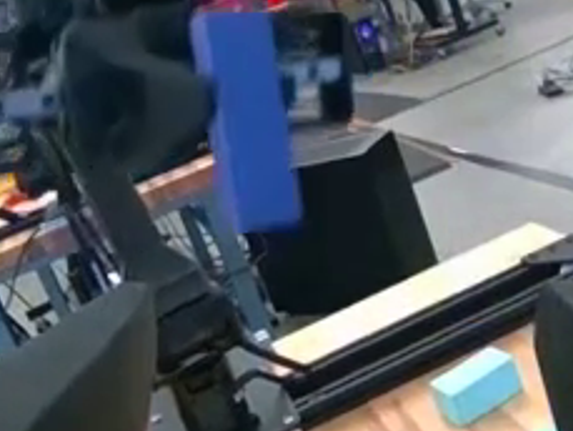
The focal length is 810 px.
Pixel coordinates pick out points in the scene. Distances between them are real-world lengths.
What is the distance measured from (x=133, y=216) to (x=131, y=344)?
576 millimetres

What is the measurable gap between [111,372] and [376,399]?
24.71 inches

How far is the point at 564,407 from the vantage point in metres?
0.10

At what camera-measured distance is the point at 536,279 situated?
2.456ft

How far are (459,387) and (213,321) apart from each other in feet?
0.65

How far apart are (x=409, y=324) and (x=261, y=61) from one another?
18.20 inches

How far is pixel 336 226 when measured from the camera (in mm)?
2674

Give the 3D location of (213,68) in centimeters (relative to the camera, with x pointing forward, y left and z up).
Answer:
(32.8, 3.0, 6.0)

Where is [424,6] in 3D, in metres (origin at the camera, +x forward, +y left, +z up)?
(5.992, -1.035, 1.576)

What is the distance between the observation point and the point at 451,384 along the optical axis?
0.61 meters

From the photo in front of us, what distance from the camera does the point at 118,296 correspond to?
0.10 meters

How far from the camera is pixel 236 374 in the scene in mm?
741

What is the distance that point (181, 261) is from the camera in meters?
0.66

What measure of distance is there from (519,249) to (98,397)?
79.8cm

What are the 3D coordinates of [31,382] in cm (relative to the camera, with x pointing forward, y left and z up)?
(7.4, 2.3, -1.5)

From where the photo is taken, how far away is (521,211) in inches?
127.23

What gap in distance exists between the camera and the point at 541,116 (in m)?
4.33
